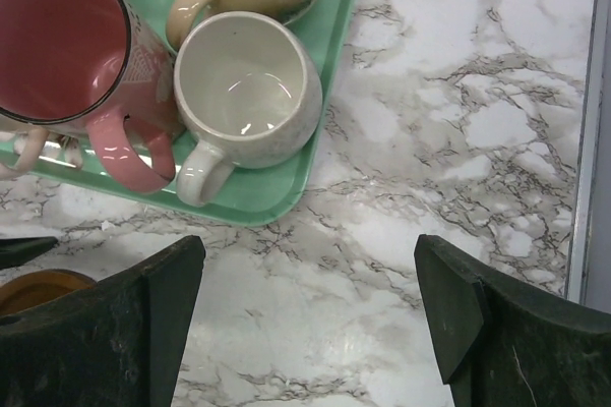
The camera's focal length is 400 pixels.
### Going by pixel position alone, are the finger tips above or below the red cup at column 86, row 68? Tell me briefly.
In the image, the finger tips are below the red cup at column 86, row 68.

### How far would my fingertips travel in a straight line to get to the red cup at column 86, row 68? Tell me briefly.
roughly 0.243 m

